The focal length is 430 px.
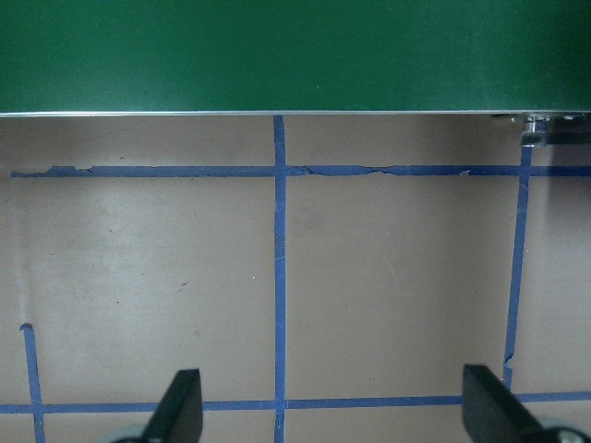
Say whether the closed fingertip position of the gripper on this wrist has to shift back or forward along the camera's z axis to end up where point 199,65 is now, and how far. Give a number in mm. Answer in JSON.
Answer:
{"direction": "forward", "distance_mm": 162}

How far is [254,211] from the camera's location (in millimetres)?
416

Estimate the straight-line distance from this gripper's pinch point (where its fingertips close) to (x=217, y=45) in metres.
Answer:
0.258

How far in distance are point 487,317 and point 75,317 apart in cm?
41.8

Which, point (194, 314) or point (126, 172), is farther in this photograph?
point (194, 314)

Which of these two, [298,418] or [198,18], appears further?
[298,418]

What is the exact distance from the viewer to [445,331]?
44.6cm

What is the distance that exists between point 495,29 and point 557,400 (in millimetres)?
392

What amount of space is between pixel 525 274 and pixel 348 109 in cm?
26.4

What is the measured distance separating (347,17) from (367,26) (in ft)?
0.055

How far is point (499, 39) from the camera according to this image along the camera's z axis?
328mm

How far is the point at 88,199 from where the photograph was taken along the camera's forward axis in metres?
0.407

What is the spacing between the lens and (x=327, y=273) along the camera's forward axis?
43.0 cm

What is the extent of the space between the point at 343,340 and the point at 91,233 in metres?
0.270

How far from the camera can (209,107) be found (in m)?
0.324

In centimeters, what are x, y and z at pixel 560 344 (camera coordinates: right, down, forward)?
(28.0, 13.1, 45.5)

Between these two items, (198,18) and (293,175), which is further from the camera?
(293,175)

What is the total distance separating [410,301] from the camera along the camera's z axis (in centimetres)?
43.9

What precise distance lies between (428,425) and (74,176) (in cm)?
44.3

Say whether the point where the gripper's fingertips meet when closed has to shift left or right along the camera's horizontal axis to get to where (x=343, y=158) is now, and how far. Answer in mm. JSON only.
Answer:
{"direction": "right", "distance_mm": 32}

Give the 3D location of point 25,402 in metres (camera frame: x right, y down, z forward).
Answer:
(-0.280, 0.187, 0.439)

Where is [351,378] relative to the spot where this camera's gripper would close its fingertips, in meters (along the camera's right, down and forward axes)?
(0.045, 0.108, 0.291)

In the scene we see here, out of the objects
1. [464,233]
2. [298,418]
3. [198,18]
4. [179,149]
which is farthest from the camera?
[298,418]

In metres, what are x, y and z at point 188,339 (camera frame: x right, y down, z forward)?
(-0.110, 0.120, 0.436)

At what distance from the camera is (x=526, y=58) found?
330 millimetres

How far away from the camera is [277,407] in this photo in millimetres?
454

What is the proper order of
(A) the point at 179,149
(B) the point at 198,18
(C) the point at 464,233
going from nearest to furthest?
(B) the point at 198,18, (A) the point at 179,149, (C) the point at 464,233
